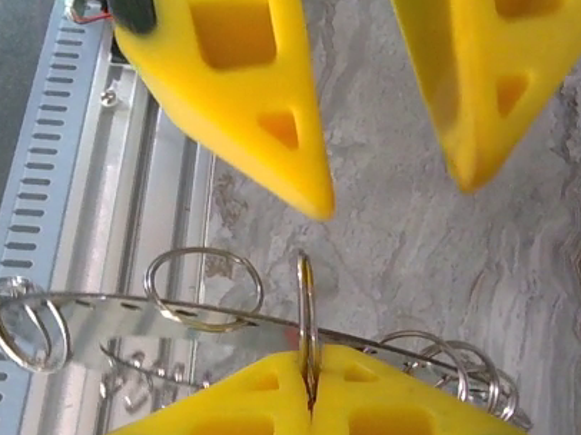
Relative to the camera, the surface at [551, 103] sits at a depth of 430 mm.
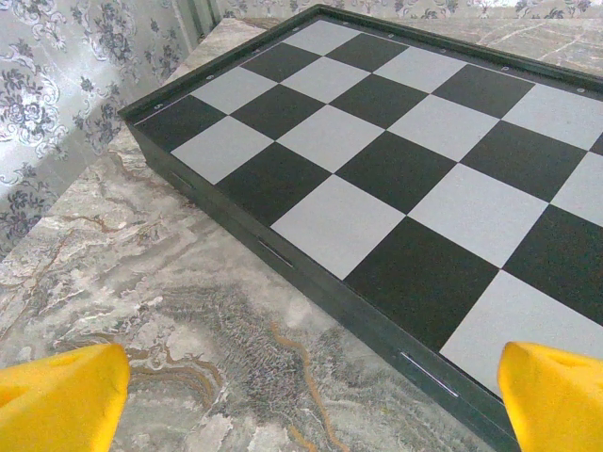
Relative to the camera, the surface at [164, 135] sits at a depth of 205 mm.
